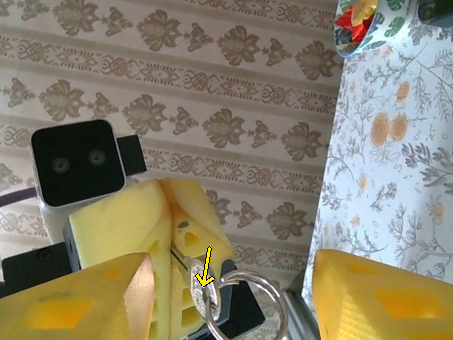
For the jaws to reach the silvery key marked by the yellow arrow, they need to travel 0.9cm to the left, 2.8cm down and 2.1cm forward.
